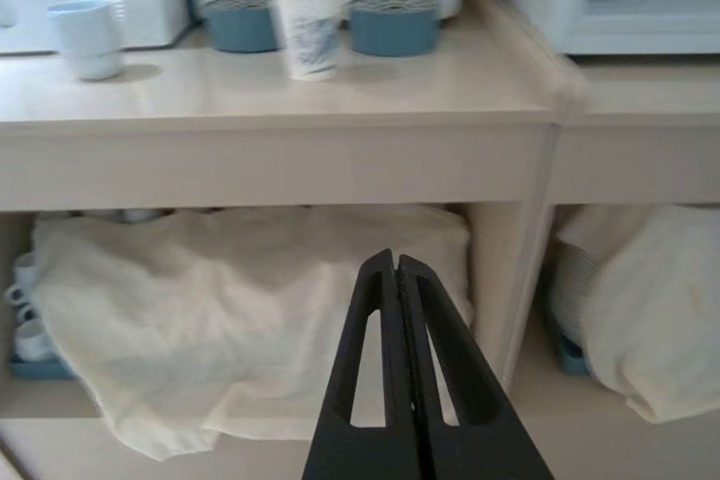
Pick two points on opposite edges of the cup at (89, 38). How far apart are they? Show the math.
Actual size ≈ 7.3 cm
Opposite edges: (55, 47), (120, 31)
Size in pixels = √((120 − 55)² + (47 − 31)²) = 67 px
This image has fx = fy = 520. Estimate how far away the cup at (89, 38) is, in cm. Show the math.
Depth = focal length × actual size ÷ size in pixels = 520 × 7.3 ÷ 67 = 56.7 cm
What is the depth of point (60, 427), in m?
0.846
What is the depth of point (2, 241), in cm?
88.5
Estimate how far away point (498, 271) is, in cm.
69.0
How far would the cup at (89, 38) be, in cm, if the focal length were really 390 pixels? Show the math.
Depth = focal length × actual size ÷ size in pixels = 390 × 7.3 ÷ 67 = 42.5 cm
